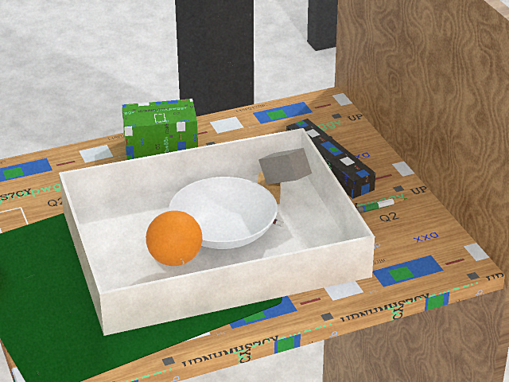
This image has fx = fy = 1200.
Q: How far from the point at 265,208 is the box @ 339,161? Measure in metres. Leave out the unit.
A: 0.17
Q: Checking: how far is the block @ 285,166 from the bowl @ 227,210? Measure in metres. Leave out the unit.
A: 0.12
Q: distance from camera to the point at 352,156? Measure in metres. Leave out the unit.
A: 1.96
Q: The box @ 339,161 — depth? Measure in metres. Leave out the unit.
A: 1.95
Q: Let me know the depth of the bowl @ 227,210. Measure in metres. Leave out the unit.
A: 1.88
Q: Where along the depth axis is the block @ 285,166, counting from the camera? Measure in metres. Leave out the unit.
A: 1.84
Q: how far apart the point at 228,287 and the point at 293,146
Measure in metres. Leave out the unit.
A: 0.36
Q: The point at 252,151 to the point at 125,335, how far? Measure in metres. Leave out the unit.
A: 0.42
